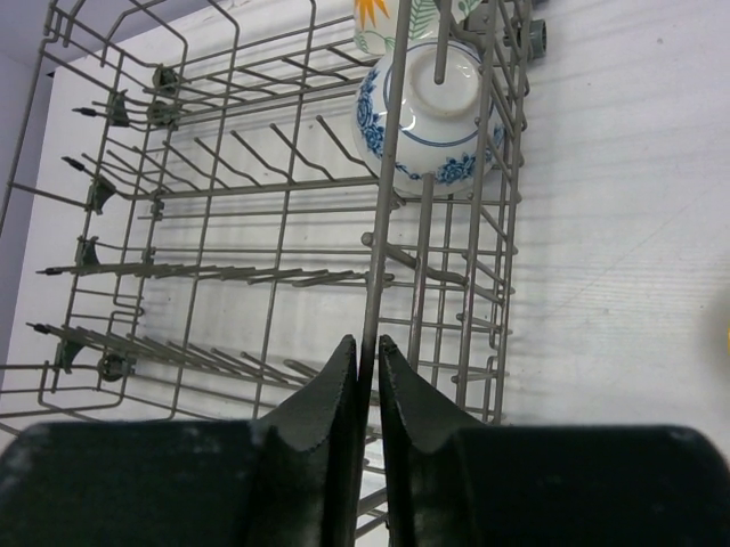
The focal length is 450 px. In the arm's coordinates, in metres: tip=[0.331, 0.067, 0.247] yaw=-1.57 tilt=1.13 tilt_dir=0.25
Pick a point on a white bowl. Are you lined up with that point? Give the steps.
White bowl: pixel (437, 139)
Going straight down, the gripper lands at: (513, 352)
Offset right in the image ≈ -0.018 m
Offset up in the image ≈ 0.134 m
Image right, in the arm's axes = (cos(yaw), sin(yaw)) = (cos(-1.57), sin(-1.57)) = (0.001, -1.000)
Image up, in the arm's axes = (-sin(yaw), cos(yaw)) = (1.000, 0.001)
Move = offset right × image right + offset up × image up = -0.018 × (0.001, -1.000) + 0.134 × (1.000, 0.001) = (0.134, 0.018) m
New position = tip + move = (0.331, 0.067) + (0.134, 0.018) = (0.465, 0.085) m
Distance to move = √(0.134² + 0.018²) = 0.135 m
Lined up (within 0.02 m)? 0.135 ≥ 0.02, so no
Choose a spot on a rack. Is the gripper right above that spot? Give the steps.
Rack: pixel (242, 239)
Going straight down, the gripper lands at: (513, 352)
Offset right in the image ≈ -0.276 m
Offset up in the image ≈ 0.125 m
Image right, in the arm's axes = (cos(yaw), sin(yaw)) = (cos(-1.57), sin(-1.57)) = (0.001, -1.000)
Image up, in the arm's axes = (-sin(yaw), cos(yaw)) = (1.000, 0.001)
Move = offset right × image right + offset up × image up = -0.276 × (0.001, -1.000) + 0.125 × (1.000, 0.001) = (0.125, 0.276) m
New position = tip + move = (0.331, 0.067) + (0.125, 0.276) = (0.456, 0.343) m
Distance to move = √(0.125² + 0.276²) = 0.303 m
Lined up (within 0.02 m)? 0.303 ≥ 0.02, so no
